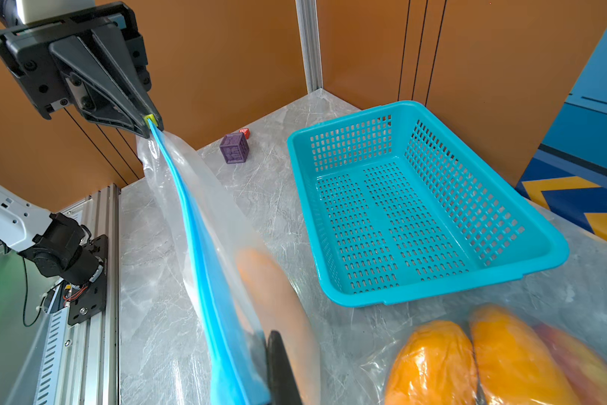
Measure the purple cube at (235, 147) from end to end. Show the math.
True size ≈ 7.2 cm
Edge pixels: (221, 152), (248, 144)
Apparent size = √((248 - 221)² + (152 - 144)²) = 28 px
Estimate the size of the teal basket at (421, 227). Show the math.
True size ≈ 26.1 cm
Edge pixels: (306, 226), (503, 179)
Apparent size = √((503 - 306)² + (226 - 179)²) = 203 px
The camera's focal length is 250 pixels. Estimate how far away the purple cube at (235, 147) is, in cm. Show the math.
Depth = focal length · true size / apparent size = 250 · 7.2 / 28 = 64.3 cm
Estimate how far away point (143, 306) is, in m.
0.470
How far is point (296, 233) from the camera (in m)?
0.489
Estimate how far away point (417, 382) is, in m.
0.255
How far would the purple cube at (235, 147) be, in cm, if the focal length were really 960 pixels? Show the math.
Depth = focal length · true size / apparent size = 960 · 7.2 / 28 = 246.9 cm
